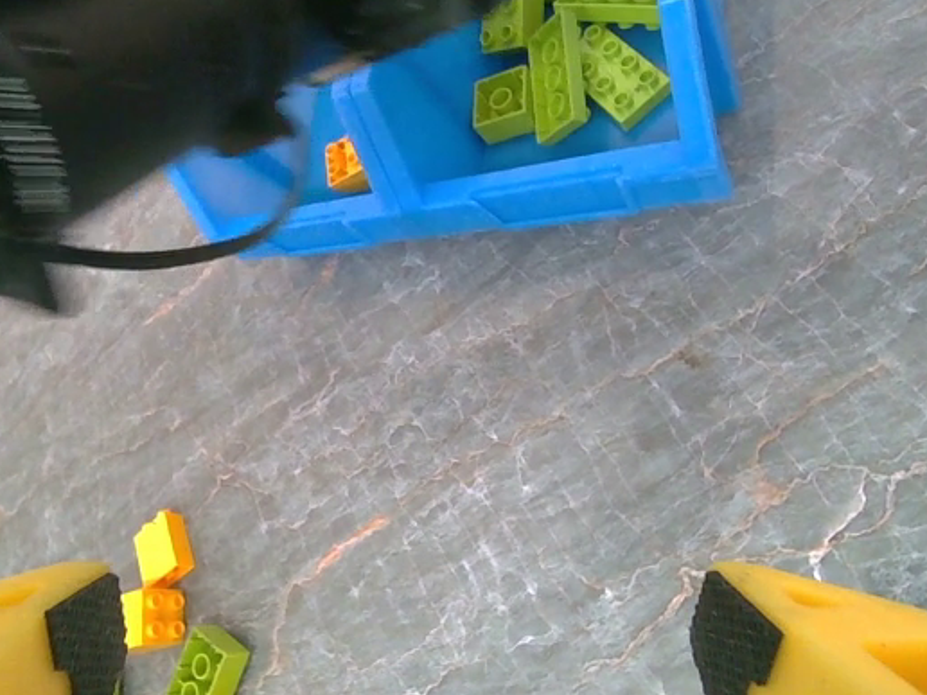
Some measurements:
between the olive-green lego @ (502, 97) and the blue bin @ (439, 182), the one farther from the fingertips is the olive-green lego.
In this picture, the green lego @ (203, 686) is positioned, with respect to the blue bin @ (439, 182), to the left.
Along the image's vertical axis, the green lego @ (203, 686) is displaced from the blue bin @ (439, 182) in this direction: down.
